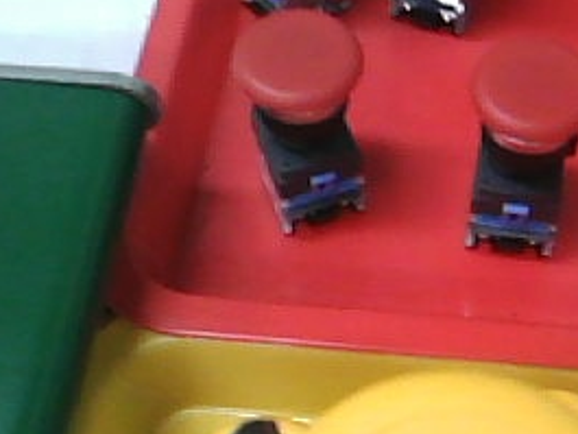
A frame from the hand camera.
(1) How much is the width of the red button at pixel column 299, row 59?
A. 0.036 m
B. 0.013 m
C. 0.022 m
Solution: A
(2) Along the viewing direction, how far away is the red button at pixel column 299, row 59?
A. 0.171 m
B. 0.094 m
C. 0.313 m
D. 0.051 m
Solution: C
